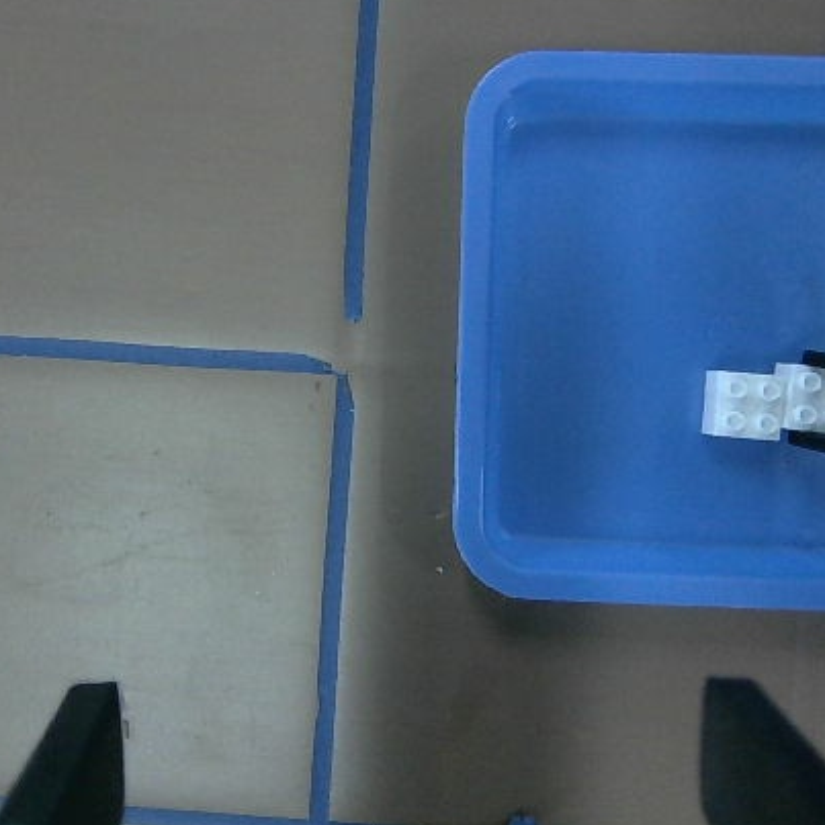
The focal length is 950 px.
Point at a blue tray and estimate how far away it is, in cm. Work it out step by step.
Location: (680, 218)
Edges: (722, 605), (735, 56)
Apparent size = √((735 - 722)² + (605 - 56)²) = 549 px
Actual size ≈ 26.4 cm
Distance from the camera = focal length × actual size / apparent size = 950 × 26.4 / 549 = 45.7 cm
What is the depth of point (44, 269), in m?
0.501
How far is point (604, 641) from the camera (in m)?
0.488
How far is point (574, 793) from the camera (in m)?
0.487
